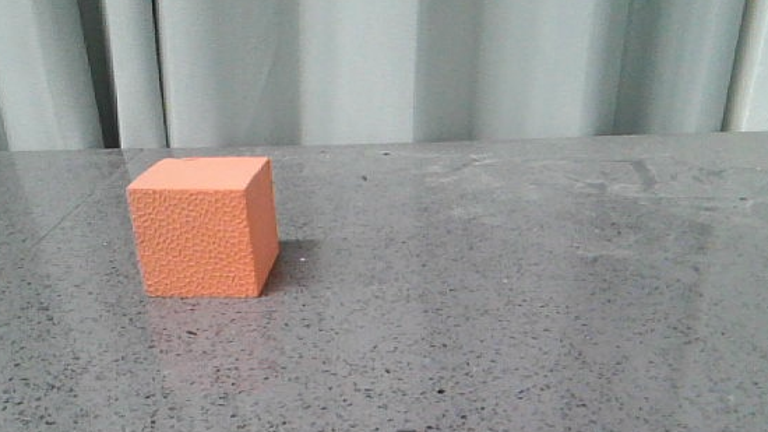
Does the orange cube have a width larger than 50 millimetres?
Yep
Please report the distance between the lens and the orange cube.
345 millimetres
